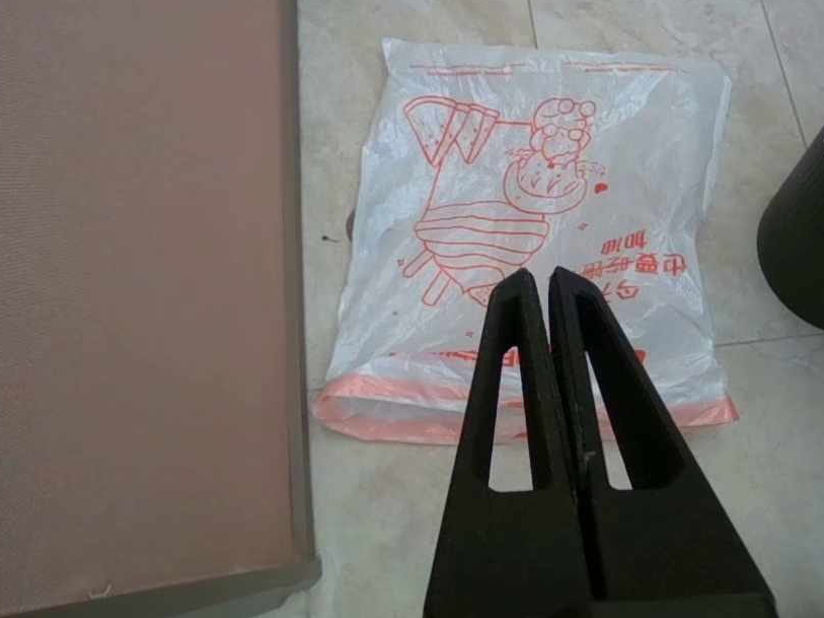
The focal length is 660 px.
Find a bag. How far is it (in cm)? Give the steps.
Location: (540, 150)
Edges: (352, 237), (695, 257)
Span in pixels = √((695 − 352)² + (257 − 237)²) = 344 px
Actual span ≈ 35.6 cm
Distance from the camera = focal length × actual span ÷ span in pixels = 660 × 35.6 ÷ 344 = 68.3 cm
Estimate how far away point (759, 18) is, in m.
0.88
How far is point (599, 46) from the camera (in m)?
0.85
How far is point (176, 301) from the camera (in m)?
0.42
